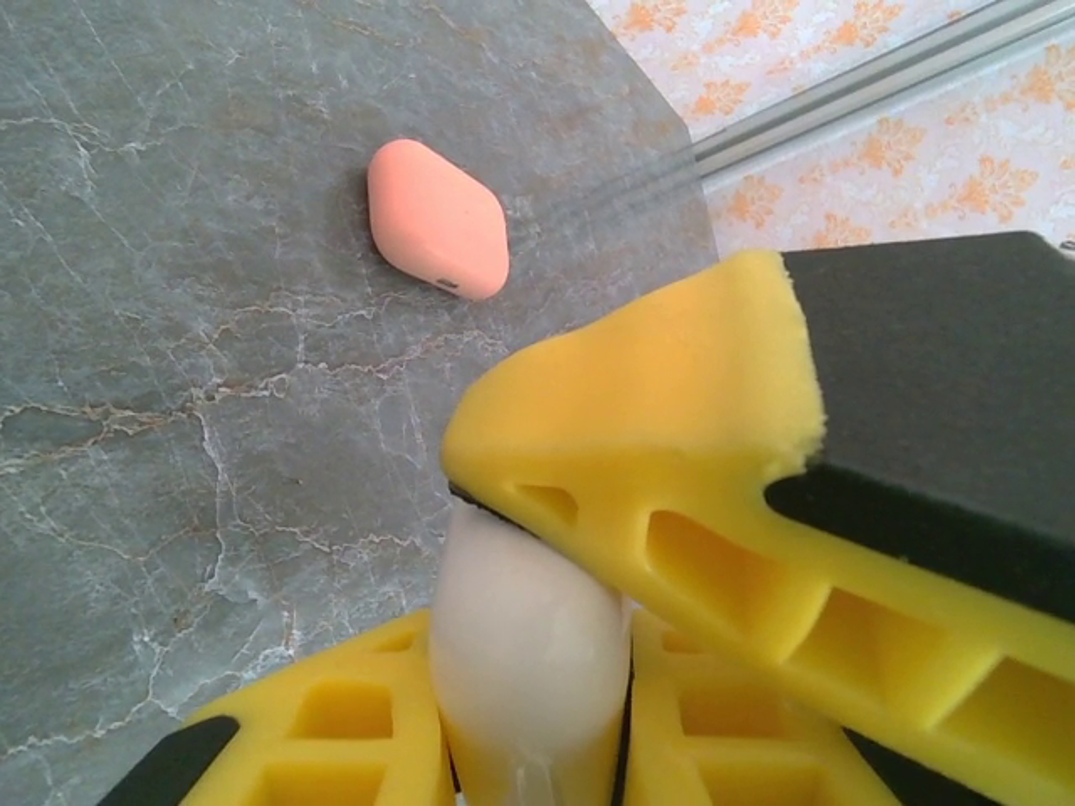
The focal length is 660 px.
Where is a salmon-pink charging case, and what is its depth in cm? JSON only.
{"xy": [439, 225], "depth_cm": 21.4}
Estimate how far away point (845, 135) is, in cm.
60.6
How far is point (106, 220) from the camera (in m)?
0.142
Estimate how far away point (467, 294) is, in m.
0.235
